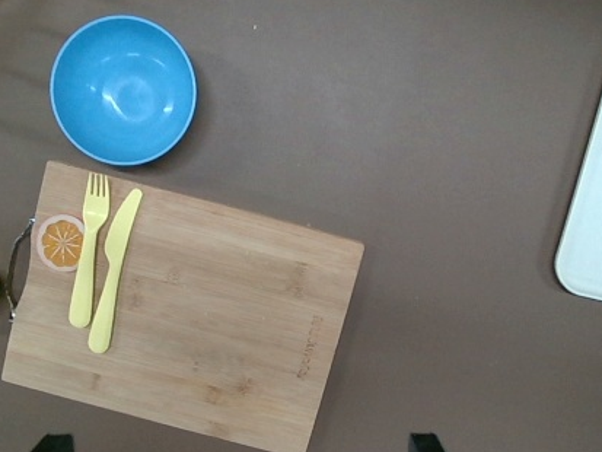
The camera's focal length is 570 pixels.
(1) How far should the jaws open to grab the orange at (61, 232)? Round it.
Solution: 5 centimeters
